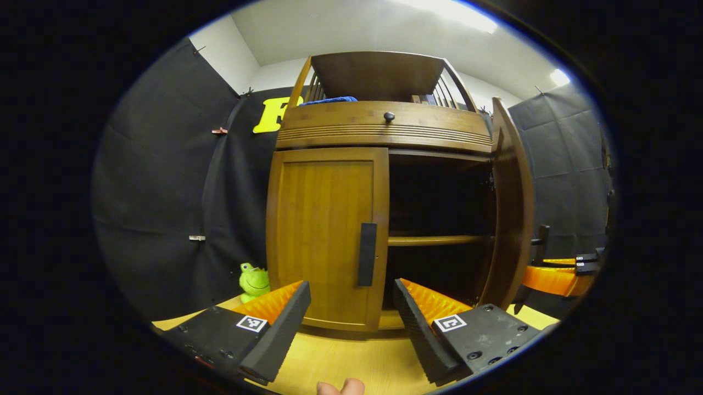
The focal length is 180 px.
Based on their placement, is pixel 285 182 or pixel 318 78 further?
pixel 318 78

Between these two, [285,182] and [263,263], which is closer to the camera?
[285,182]

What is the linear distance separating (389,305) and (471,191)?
50.1 cm

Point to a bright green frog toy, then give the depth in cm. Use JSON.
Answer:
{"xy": [254, 281], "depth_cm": 46.3}

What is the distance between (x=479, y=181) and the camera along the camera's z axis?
0.401 metres

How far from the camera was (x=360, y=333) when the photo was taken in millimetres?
361

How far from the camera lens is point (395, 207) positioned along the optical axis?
2.425 feet

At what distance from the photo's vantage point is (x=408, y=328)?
0.083 metres

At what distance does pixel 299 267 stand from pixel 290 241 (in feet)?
0.247

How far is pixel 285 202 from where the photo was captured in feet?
1.276

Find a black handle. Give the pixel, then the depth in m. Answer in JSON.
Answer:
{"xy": [367, 254], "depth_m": 0.327}

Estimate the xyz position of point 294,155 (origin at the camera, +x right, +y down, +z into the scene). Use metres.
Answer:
(-0.135, -0.121, 0.394)

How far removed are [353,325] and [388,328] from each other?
97 millimetres

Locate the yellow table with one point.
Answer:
[340, 362]

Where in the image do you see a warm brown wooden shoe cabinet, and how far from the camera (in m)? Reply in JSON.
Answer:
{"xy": [384, 131], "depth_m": 0.381}

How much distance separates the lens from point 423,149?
37.7 cm

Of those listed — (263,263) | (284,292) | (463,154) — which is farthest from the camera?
(263,263)

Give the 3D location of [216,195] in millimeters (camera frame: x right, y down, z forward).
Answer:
(-782, -33, 803)

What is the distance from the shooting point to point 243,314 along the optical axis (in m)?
0.071

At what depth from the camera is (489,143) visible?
0.334 metres

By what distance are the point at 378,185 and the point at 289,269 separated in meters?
0.307
